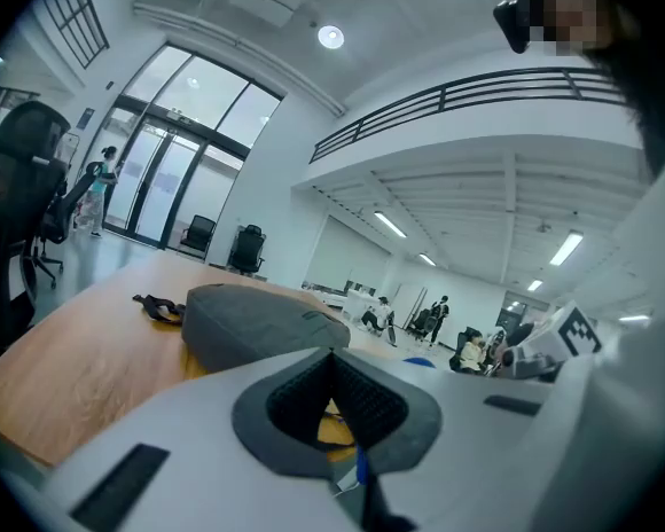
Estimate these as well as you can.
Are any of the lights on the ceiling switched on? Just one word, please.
Yes
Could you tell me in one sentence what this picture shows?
It is a wide, tilted view of a bright, high-ceilinged indoor space, with a grey padded object by a wooden table in front and people and office chairs farther back.
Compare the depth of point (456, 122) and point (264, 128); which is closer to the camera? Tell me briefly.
Point (456, 122) is nearer the lens.
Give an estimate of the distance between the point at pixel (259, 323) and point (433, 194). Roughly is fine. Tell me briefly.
3.1 meters or so.
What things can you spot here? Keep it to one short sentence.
A wooden table, a dark grey padded object, black office chairs, glass doors, a railed balcony, ceiling lights and several people.
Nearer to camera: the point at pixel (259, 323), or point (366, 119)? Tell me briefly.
The point at pixel (259, 323) sits closer.
